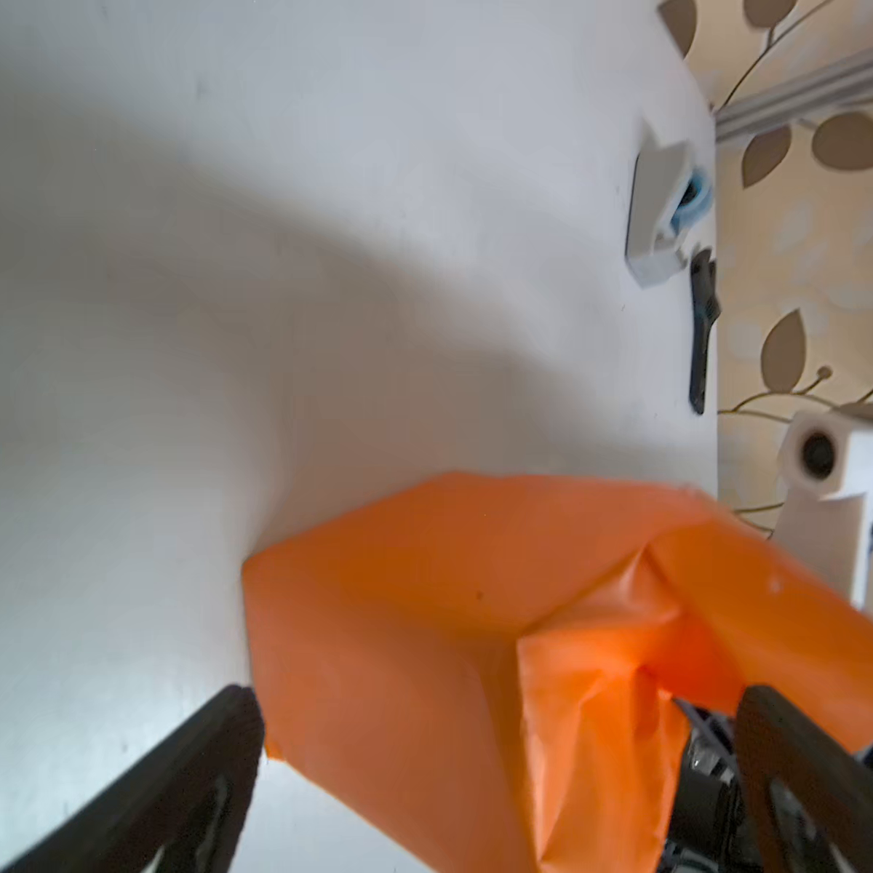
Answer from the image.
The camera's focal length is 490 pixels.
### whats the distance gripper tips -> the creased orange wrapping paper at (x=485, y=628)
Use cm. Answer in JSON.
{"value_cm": 2.4}

